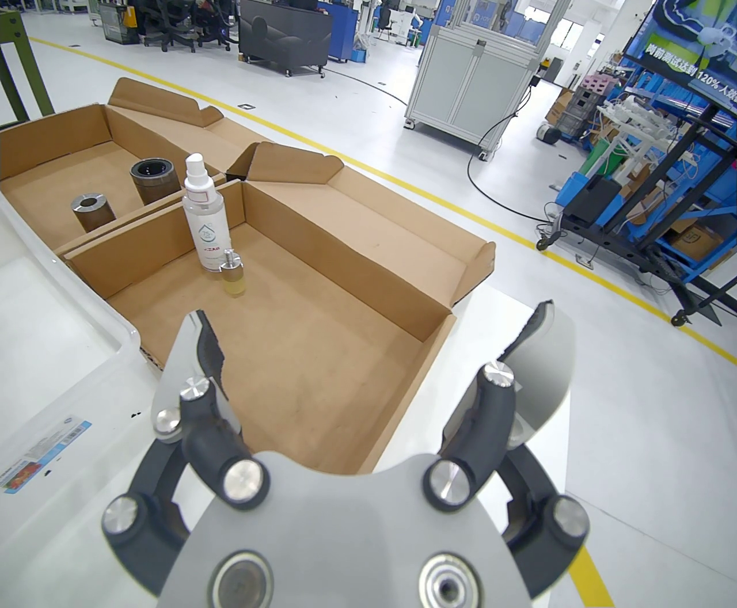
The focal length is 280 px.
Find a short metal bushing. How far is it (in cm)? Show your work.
Position in the image: (90, 211)
Opposite edges: (77, 217), (108, 202)
Size in pixels = √((108 - 77)² + (217 - 202)²) = 34 px
True size ≈ 3.9 cm
Depth = focal length × true size / size in pixels = 280 × 3.9 / 34 = 32.1 cm
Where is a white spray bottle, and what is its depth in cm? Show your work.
Position in the image: (205, 223)
Opposite edges: (187, 218), (224, 207)
Size in pixels = √((224 - 187)² + (218 - 207)²) = 39 px
True size ≈ 4.1 cm
Depth = focal length × true size / size in pixels = 280 × 4.1 / 39 = 29.4 cm
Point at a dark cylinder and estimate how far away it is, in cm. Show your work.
Position in the image: (154, 181)
Opposite edges: (135, 186), (174, 169)
Size in pixels = √((174 - 135)² + (186 - 169)²) = 43 px
True size ≈ 5.2 cm
Depth = focal length × true size / size in pixels = 280 × 5.2 / 43 = 33.9 cm
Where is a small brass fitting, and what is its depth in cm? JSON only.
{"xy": [232, 278], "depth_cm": 31.3}
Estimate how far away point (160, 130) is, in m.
0.428
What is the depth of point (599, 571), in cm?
71.3
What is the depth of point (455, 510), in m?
0.053
